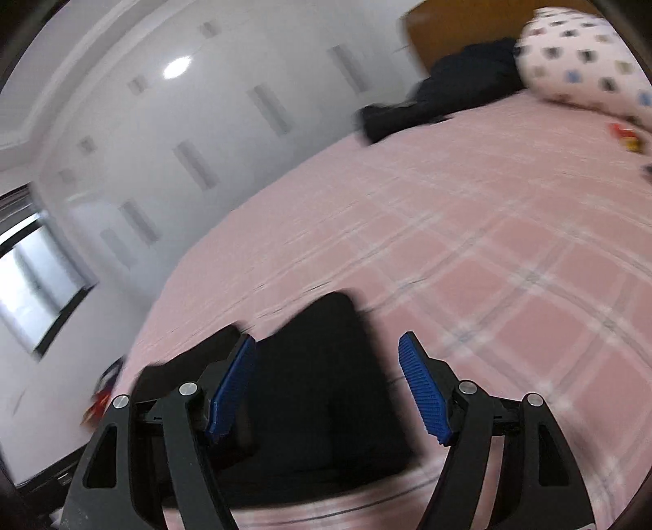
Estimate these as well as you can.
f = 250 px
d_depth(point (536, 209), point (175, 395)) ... 145 mm
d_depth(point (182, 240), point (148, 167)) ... 445 mm
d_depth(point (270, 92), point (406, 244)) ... 1058 mm
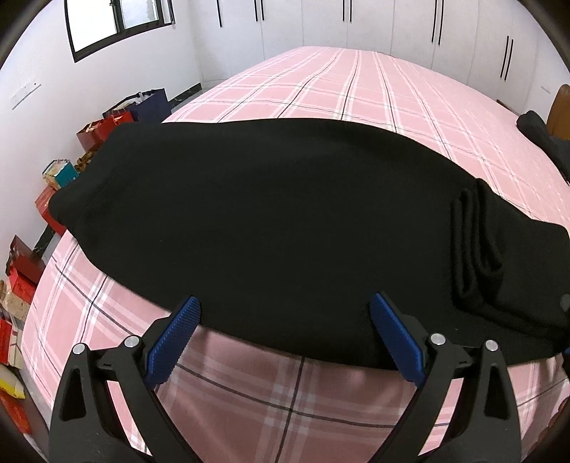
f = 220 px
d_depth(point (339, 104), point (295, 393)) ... 222 mm
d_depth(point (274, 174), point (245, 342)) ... 71 mm
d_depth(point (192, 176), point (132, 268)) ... 52 mm
